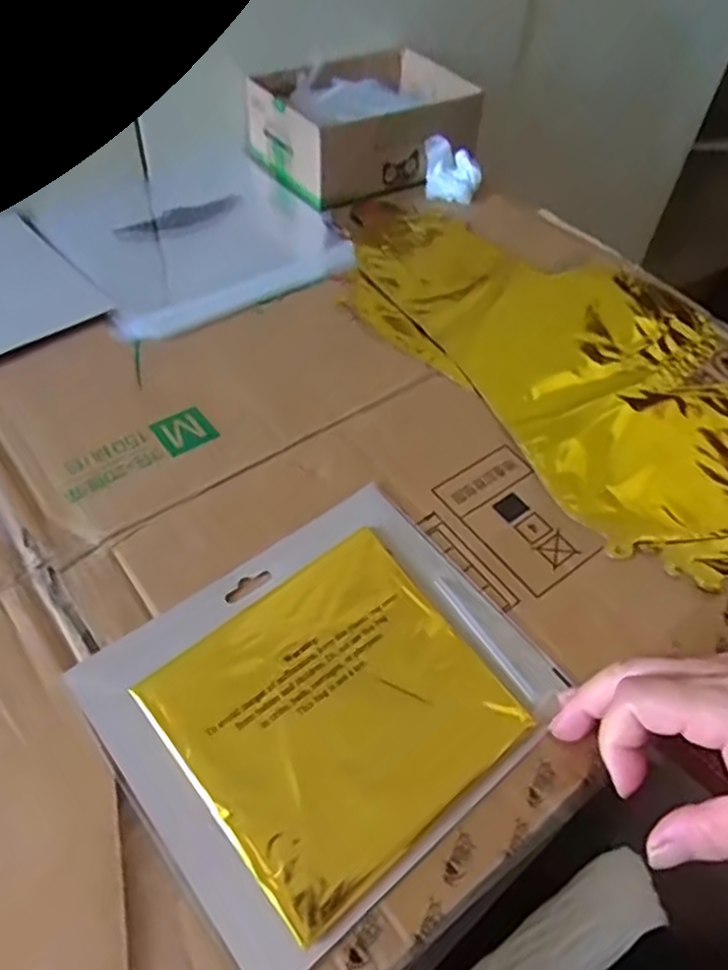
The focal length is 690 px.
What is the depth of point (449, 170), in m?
0.611
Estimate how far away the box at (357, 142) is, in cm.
65.0
